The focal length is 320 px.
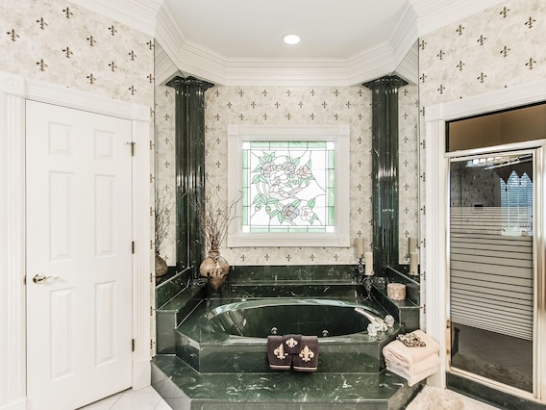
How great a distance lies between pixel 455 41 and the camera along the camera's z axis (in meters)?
2.25

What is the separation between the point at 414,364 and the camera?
2.10 meters

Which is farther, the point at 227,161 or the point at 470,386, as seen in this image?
the point at 227,161

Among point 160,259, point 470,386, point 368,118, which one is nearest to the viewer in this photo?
point 470,386

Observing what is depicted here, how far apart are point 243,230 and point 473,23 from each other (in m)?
2.67

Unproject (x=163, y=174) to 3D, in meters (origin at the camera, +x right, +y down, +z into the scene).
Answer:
(-1.01, -0.28, 3.05)

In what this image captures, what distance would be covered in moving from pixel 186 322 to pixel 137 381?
50cm

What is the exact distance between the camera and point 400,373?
2139 mm

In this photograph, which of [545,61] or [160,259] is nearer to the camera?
[545,61]

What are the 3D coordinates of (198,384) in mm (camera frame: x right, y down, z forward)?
(-481, 1163, 2118)

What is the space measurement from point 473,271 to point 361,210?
138 centimetres

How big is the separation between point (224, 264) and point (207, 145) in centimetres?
129

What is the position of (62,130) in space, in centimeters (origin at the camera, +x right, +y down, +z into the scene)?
(-134, -47, 211)

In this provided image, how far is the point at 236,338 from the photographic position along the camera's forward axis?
2347mm

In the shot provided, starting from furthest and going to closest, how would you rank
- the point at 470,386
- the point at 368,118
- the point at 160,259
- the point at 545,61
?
1. the point at 368,118
2. the point at 160,259
3. the point at 470,386
4. the point at 545,61

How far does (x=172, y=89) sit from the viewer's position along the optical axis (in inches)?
127

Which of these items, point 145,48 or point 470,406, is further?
point 145,48

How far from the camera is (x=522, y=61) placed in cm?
194

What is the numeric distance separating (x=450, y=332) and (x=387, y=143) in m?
1.81

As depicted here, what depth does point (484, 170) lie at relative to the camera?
2.16 meters

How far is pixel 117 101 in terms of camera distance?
7.64 feet

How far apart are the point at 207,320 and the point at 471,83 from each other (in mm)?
2674

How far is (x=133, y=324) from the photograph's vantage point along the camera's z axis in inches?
95.3
